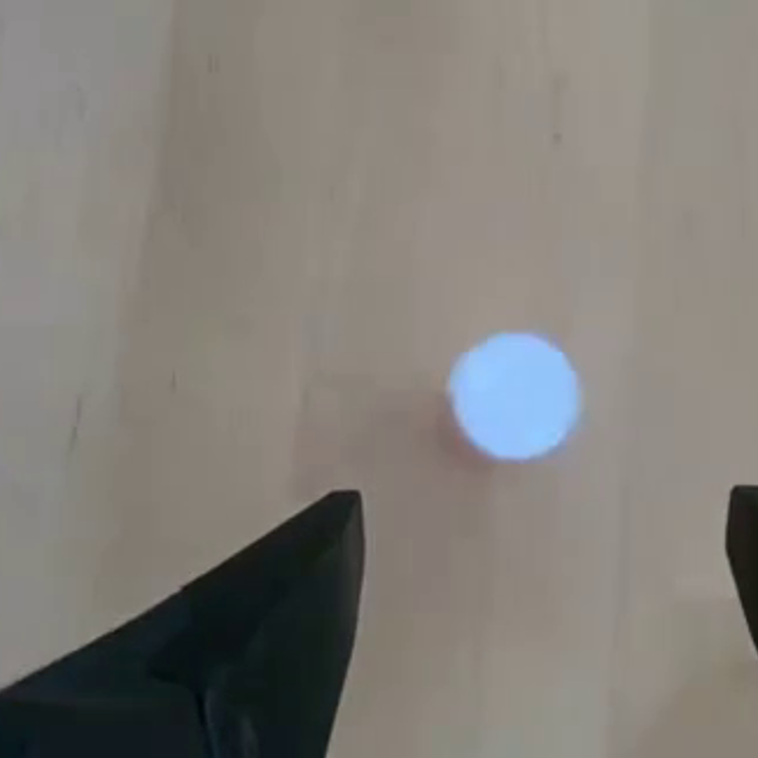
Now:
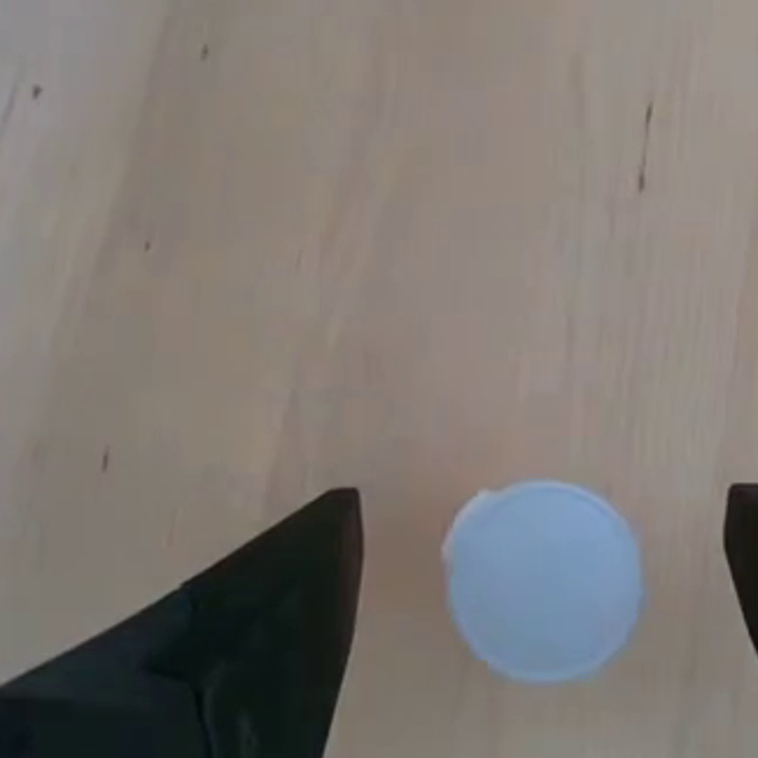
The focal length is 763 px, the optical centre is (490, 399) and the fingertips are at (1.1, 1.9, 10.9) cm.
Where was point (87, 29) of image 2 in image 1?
[113, 41]
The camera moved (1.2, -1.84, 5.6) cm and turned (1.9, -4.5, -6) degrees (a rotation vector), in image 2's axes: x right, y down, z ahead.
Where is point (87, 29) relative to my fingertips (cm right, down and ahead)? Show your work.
Same point in image 1: (113, 41)
Lens distortion: small
Corrected for the turn = (113, 41) rotated by (-1.9, 4.5, 6) degrees = (226, 50)
Parallax in x = 226 − 87 = 139 px
Pixels from centre = 226 − 490 = -264 px
Depth = (focal length × move right − pixels from centre × move ahead) / parallax = (763 × 1.2 − (-264) × 5.6) / 139 = (915.6 − (-1478.4)) / 139 = 2394 / 139 = 17.2 cm
Right of the camera = (x − centre x) × depth / focal length = (87 − 490) × 17.2 / 763 = -9.1 cm
Down from the camera = (y − centre y) × depth / focal length = (29 − 399) × 17.2 / 763 = -8.3 cm
From the fingertips = (right, down, depth) − fingertips = (-9.1, -8.3, 17.2) − (1.1, 1.9, 10.9) = (-10.2, -10.2, 6.3) cm
Is that point where the fingertips would close? no
